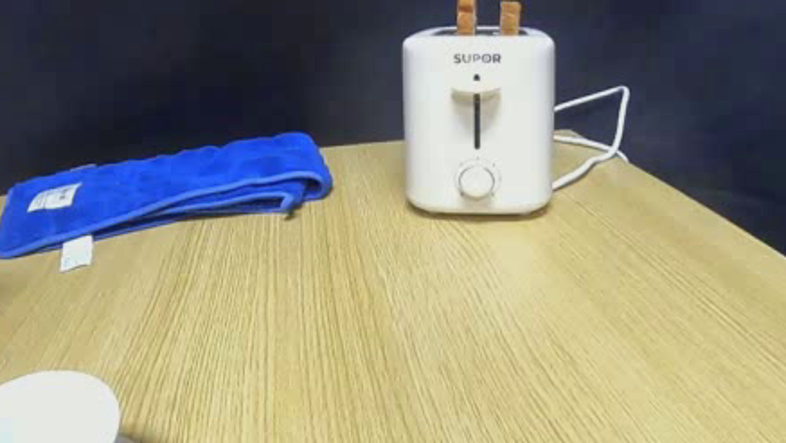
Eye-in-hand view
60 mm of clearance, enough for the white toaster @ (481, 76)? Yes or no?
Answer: no
